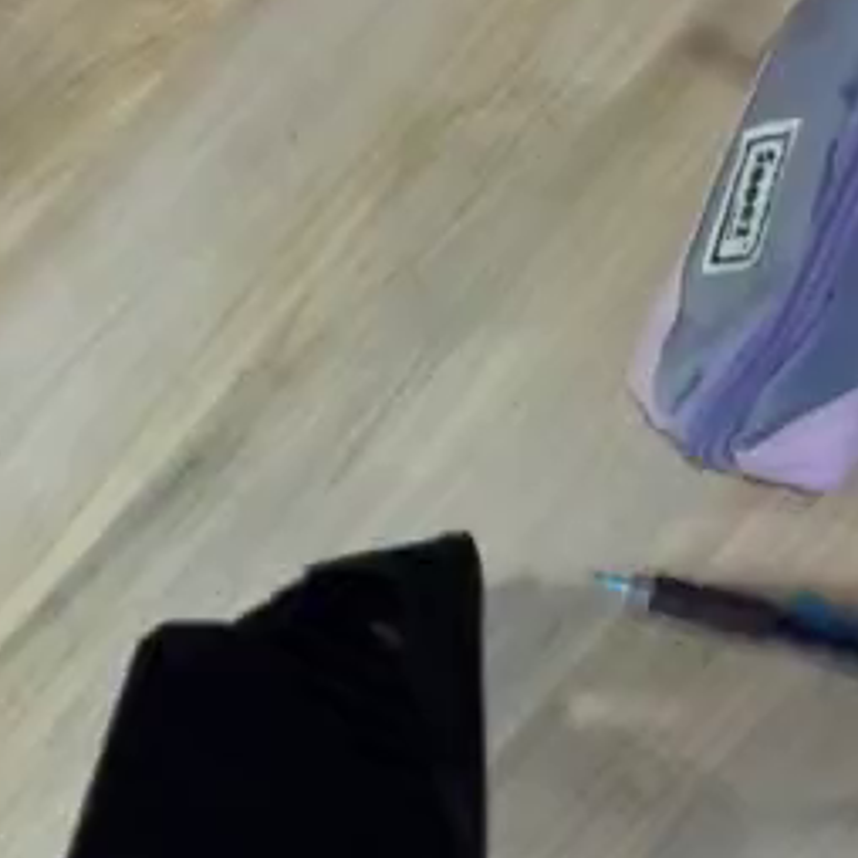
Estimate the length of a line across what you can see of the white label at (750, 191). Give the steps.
Physical size ≈ 3.8 cm
Endpoints: (726, 271), (771, 123)
Size in the image = √((771 - 726)² + (271 - 123)²) = 155 px
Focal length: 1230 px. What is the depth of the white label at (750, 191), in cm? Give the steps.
Depth = focal length · physical size / size in the image = 1230 · 3.8 / 155 = 30.2 cm
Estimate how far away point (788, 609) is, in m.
0.348
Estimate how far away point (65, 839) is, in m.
0.375
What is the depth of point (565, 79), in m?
0.386
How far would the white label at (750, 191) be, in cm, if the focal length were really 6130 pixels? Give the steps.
Depth = focal length · physical size / size in the image = 6130 · 3.8 / 155 = 150.3 cm
